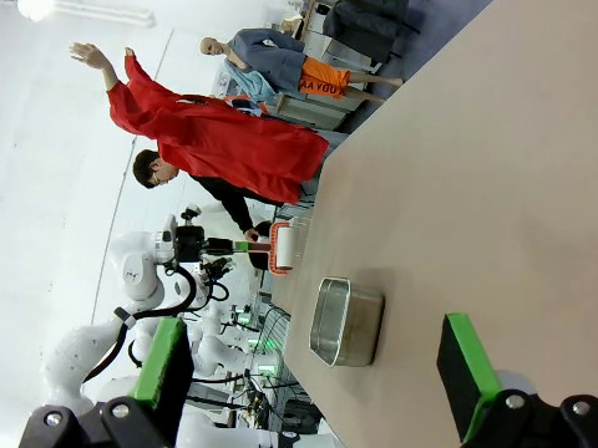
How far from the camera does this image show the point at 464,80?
0.511 meters

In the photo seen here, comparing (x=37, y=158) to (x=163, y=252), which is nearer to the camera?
(x=163, y=252)

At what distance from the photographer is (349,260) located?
82.5cm

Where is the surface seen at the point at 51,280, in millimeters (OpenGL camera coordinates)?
(-2564, -600, -4174)

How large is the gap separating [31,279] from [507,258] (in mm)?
4811

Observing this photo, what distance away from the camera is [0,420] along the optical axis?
153.89 inches

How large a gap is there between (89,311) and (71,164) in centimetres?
152.4

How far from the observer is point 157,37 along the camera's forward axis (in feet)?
14.729

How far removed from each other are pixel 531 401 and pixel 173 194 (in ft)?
15.322

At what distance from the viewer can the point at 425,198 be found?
1.821ft

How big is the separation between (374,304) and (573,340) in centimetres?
35.3

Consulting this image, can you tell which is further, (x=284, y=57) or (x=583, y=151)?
(x=284, y=57)

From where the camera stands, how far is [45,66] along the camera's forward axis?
4.154 metres

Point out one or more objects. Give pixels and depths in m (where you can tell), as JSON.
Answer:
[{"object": "pan", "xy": [345, 324], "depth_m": 0.581}, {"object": "roller", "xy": [287, 242]}]

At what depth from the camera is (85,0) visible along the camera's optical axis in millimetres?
3951

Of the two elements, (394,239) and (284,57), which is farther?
(284,57)

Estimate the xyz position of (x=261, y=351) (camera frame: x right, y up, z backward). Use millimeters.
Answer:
(-246, -812, -2791)

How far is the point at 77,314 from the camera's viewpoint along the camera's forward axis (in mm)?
4260
